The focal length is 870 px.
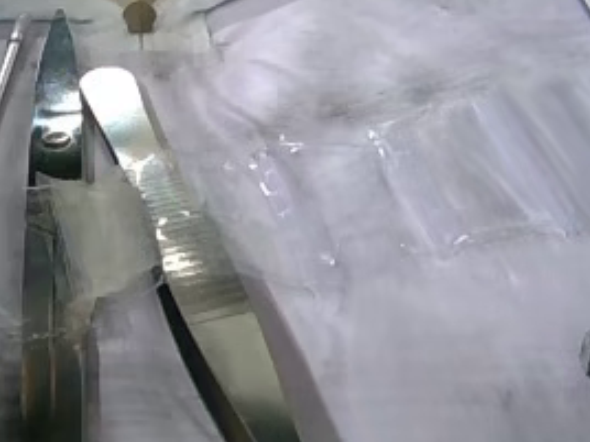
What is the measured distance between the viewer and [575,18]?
16.5cm

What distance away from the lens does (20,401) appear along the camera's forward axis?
0.099 meters

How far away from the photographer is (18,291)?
0.111 meters

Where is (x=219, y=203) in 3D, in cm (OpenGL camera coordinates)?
(-1.1, 0.2, -12.5)

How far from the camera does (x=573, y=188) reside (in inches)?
5.06

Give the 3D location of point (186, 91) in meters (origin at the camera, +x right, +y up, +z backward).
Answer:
(-0.018, 0.021, -0.146)

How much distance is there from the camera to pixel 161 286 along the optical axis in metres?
0.114

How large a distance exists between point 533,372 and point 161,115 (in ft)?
0.235

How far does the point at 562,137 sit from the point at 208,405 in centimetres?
7.1

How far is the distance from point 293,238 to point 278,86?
3.6cm

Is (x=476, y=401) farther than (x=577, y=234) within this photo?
No

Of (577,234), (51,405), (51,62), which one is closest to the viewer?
(51,405)

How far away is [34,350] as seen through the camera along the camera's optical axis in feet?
0.343

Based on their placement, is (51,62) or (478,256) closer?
(478,256)

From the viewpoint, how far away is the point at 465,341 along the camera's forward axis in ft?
0.352

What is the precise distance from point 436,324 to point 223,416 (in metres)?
0.029

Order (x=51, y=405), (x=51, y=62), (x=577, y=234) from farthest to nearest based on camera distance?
(x=51, y=62)
(x=577, y=234)
(x=51, y=405)

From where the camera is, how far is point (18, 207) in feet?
0.405

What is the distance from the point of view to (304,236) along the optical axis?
0.120 m

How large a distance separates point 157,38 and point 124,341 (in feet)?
0.235

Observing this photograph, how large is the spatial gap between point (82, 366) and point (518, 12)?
10.5cm

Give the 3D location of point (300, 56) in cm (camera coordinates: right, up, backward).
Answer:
(0.1, 2.8, -15.3)

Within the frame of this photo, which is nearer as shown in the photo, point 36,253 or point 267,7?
point 36,253
